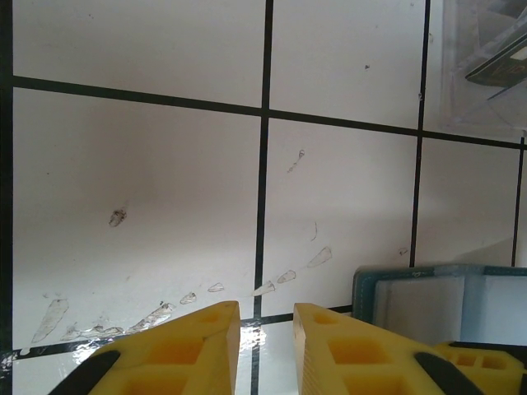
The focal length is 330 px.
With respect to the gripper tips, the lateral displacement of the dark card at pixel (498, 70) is 137 millimeters right.
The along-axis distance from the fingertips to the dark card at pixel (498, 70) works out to 136 millimeters.
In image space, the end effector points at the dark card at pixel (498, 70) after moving up.
